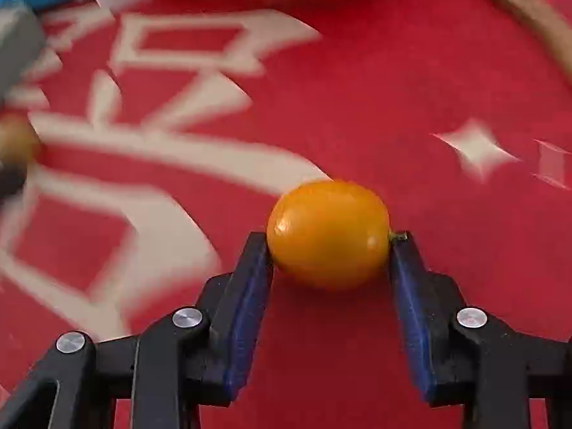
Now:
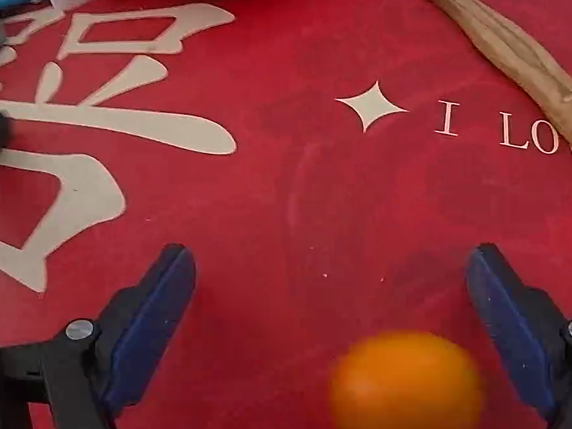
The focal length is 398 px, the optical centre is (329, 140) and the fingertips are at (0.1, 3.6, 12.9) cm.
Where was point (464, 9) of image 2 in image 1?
[558, 37]
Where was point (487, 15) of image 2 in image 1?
out of view
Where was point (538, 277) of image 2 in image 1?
out of view
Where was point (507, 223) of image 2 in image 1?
out of view
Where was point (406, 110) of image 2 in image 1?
[504, 150]
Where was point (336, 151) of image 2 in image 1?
[438, 197]
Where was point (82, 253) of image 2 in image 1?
[159, 303]
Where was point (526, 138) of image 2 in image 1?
out of view
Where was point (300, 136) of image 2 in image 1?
[398, 178]
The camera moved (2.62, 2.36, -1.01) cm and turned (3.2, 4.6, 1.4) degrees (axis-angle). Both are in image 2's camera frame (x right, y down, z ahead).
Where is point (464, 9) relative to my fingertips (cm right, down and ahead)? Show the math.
Same point in image 1: (558, 37)
Lens distortion: too large to triangulate
Estimated depth ≈ 19.0 cm
Right of the camera ≈ 7.0 cm
Down from the camera ≈ -6.7 cm
From the fingertips = (right, down, depth) - fingertips = (7.0, -6.7, 19.0) - (0.1, 3.6, 12.9) = (6.9, -10.3, 6.1) cm
Would closing now pinch that exact spot? no
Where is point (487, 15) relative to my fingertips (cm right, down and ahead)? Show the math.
Same point in image 1: out of view, so can't triangulate
Estimated depth ≈ 18.6 cm
Right of the camera ≈ 8.1 cm
Down from the camera ≈ -6.4 cm
From the fingertips = (right, down, depth) - fingertips = (8.1, -6.4, 18.6) - (0.1, 3.6, 12.9) = (8.0, -10.0, 5.7) cm
Would closing now pinch that exact spot? no
